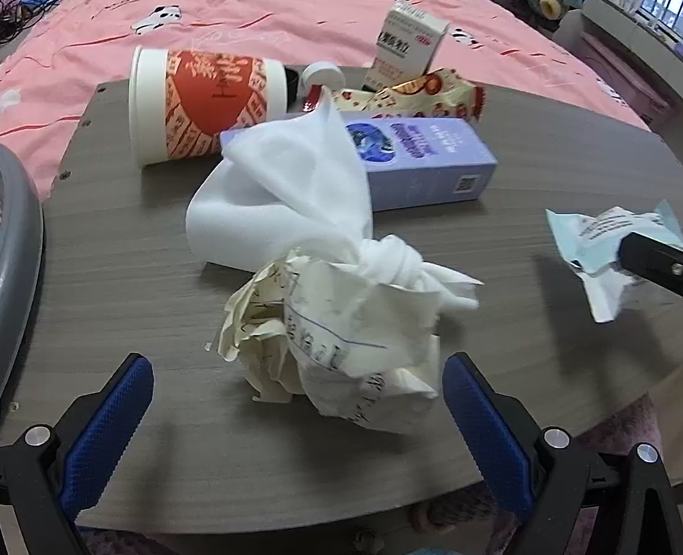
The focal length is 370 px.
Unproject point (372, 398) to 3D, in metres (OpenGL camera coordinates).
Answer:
(0.010, -0.037, -0.110)

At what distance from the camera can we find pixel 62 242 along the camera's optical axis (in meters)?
0.16

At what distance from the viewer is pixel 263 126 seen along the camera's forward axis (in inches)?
5.86

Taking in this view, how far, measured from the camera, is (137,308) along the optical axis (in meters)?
0.15

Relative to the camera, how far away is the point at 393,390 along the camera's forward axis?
4.23 inches

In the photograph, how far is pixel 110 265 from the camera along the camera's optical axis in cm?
15.5

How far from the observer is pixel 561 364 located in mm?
170

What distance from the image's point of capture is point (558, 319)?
0.18 metres

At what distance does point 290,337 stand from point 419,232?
0.389 feet

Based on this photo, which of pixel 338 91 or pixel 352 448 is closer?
pixel 352 448

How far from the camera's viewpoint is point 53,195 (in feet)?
0.56

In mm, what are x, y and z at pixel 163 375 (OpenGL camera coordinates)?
(-72, -41, -135)

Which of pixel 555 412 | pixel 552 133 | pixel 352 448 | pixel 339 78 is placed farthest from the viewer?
pixel 552 133

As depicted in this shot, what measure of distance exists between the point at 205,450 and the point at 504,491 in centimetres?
10.6

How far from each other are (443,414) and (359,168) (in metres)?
0.12

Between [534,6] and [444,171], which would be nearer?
[444,171]

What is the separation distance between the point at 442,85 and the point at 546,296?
0.15 metres

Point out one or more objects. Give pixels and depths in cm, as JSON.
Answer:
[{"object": "purple box", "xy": [422, 155], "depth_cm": 18.4}, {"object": "knotted white cloth", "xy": [296, 197], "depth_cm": 14.5}, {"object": "crumpled paper ball", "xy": [332, 335], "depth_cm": 9.7}, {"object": "tipped red-and-white cup", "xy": [200, 113], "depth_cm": 15.7}]
